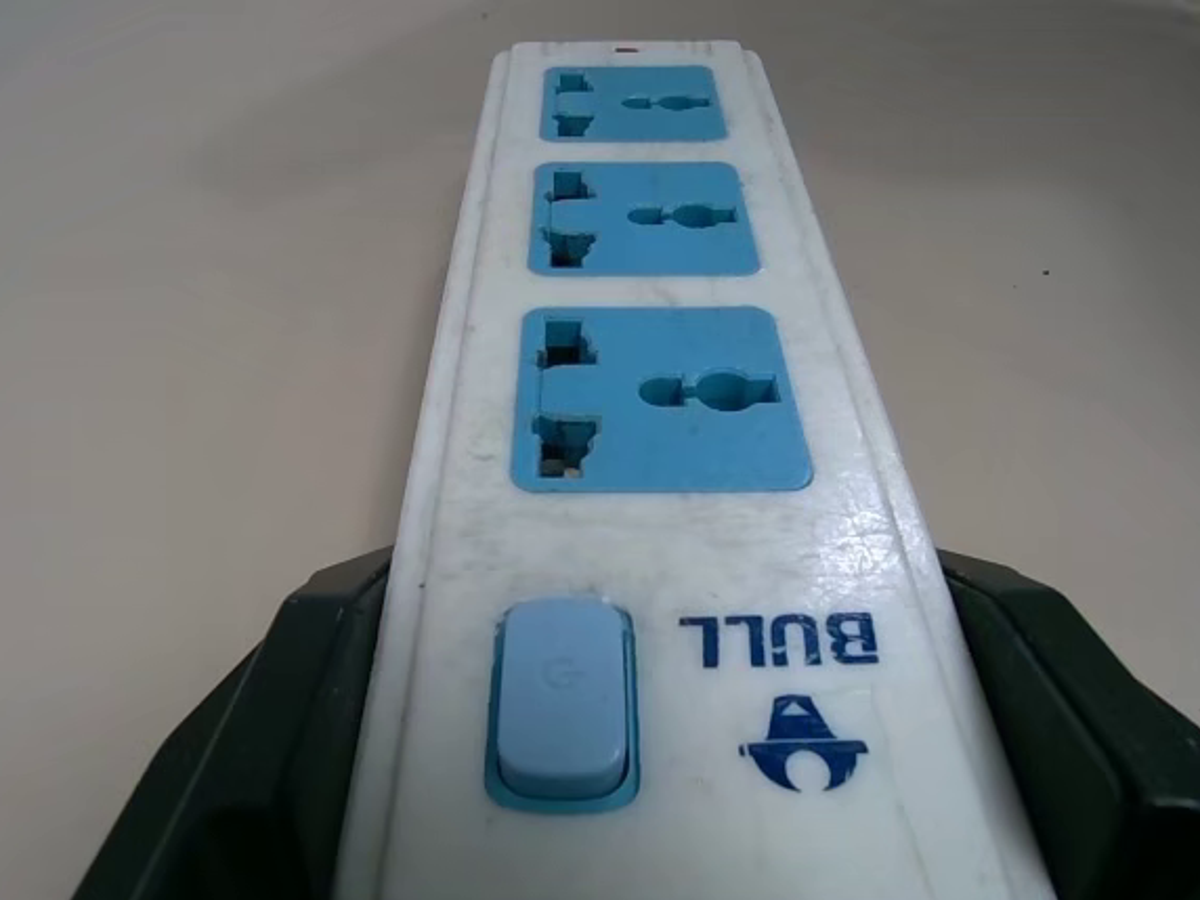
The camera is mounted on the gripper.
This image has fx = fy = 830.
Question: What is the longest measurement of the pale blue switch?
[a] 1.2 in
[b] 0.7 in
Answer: [b]

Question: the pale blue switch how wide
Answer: 0.5 in

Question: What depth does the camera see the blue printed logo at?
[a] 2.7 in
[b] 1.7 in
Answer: [a]

